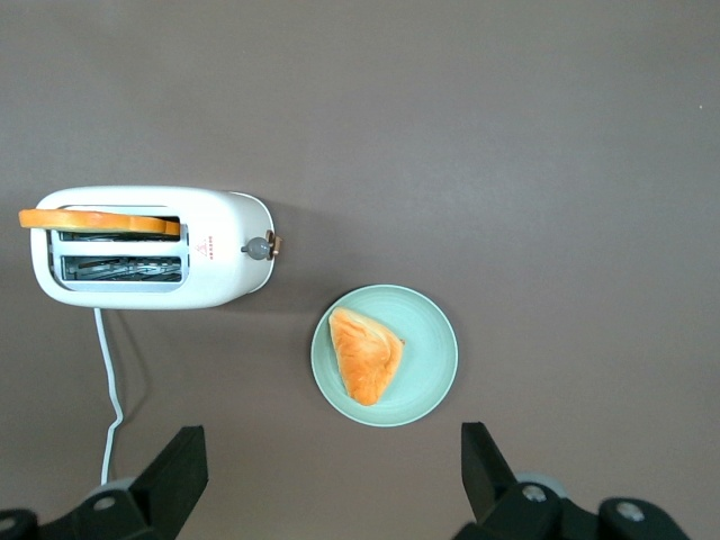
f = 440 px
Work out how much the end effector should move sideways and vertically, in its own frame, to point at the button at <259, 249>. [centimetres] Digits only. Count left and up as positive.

[10.4, 3.7]

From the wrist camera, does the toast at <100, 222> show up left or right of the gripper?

left

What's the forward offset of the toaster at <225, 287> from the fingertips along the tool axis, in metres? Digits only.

0.297

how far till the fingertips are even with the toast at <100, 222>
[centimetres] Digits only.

23.5

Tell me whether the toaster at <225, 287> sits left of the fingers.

yes

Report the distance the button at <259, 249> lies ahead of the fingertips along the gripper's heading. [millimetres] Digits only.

312

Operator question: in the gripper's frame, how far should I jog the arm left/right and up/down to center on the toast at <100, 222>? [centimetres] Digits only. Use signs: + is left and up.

[22.5, 6.7]

